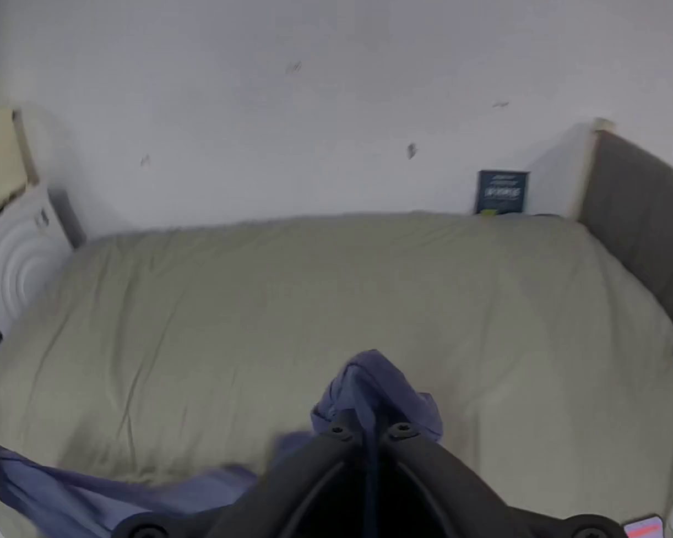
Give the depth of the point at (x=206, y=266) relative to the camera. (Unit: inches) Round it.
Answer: Its depth is about 35 inches.
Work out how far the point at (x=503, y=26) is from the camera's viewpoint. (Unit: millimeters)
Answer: Maybe 642 millimeters.
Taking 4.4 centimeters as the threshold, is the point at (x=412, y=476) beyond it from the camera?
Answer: yes
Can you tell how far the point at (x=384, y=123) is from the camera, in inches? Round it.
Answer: About 35 inches from the camera.
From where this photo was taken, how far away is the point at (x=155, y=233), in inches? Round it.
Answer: I'd say 45 inches.
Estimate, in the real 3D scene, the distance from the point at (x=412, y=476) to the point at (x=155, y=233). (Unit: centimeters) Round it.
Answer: 133 centimeters
